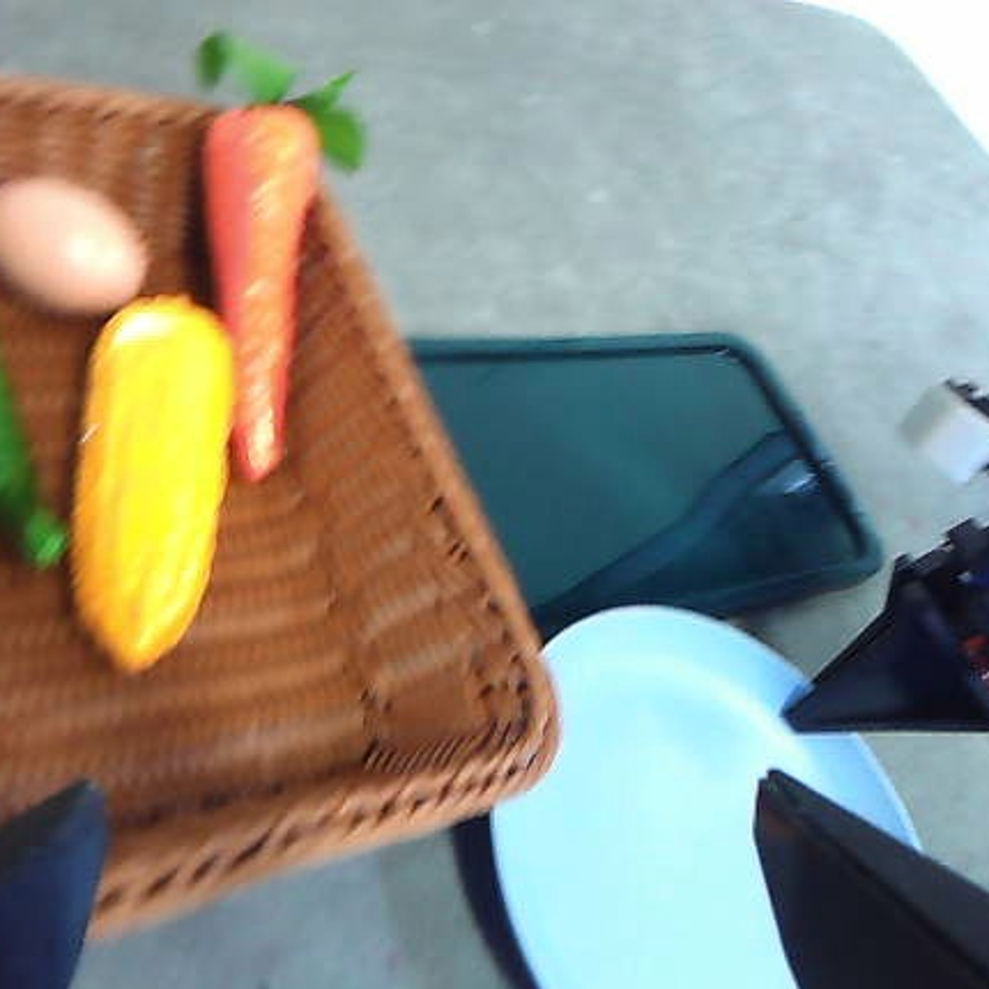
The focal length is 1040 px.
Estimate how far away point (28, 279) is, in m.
0.375
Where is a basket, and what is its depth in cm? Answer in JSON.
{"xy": [394, 691], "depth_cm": 36.5}
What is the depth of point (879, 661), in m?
0.426
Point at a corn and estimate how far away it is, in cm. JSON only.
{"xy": [150, 479], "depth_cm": 32.6}
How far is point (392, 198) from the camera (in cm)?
55.2
